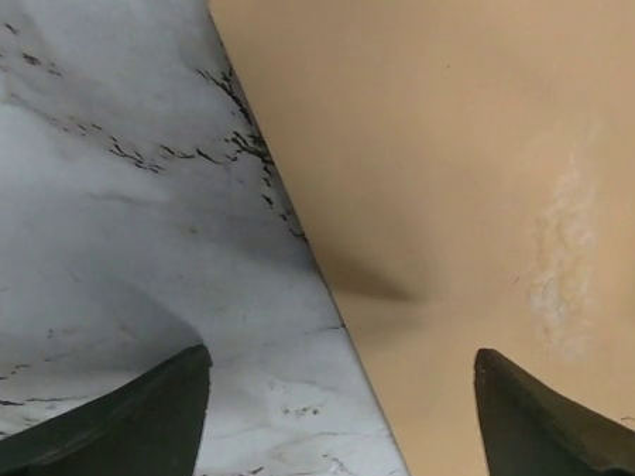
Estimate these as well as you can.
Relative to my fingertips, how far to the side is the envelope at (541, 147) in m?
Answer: 0.054 m to the right
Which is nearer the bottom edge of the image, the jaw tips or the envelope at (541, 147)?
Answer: The jaw tips
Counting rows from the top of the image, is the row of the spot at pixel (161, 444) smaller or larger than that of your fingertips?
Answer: Larger
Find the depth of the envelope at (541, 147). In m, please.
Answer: About 0.147 m
